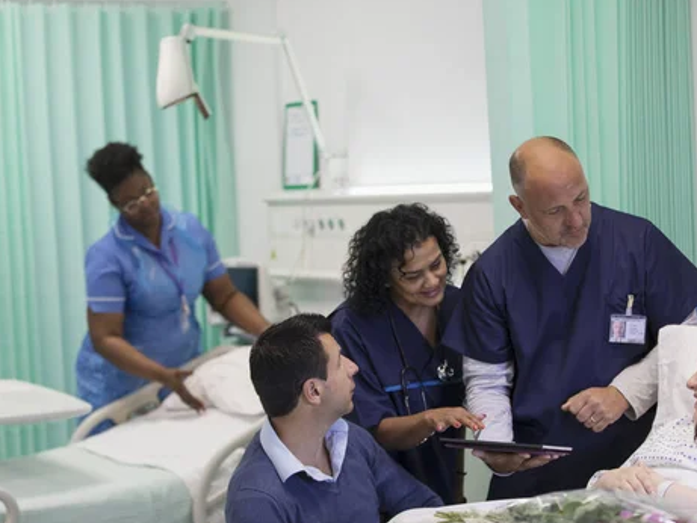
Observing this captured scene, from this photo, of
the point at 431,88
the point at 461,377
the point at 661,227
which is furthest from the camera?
the point at 431,88

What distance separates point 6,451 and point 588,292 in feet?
10.0

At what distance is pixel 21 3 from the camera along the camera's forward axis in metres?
4.62

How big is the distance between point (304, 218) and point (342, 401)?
2750mm

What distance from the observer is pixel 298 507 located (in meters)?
2.08

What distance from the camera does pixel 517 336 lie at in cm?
240

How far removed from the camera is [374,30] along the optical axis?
466 centimetres

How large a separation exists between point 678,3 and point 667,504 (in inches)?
78.3

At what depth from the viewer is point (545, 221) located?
2305mm

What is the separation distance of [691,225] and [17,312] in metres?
2.74

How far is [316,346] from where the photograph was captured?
2.15m

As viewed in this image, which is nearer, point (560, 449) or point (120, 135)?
point (560, 449)

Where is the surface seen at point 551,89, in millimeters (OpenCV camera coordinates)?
(516, -437, 2837)

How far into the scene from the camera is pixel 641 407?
2350mm

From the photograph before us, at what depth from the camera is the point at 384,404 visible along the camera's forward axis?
2.49m

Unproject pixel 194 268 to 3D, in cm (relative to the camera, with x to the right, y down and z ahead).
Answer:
(-53, 2, 385)

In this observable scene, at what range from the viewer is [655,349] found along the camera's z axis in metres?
2.37

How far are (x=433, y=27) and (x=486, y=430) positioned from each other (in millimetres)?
2388

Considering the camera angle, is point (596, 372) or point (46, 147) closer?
point (596, 372)

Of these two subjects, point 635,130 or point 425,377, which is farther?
point 635,130

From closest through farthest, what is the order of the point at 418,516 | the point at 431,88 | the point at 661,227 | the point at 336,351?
the point at 418,516
the point at 336,351
the point at 661,227
the point at 431,88

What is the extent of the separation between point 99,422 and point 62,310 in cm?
100

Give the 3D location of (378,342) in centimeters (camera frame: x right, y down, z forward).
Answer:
(7, 18, 252)
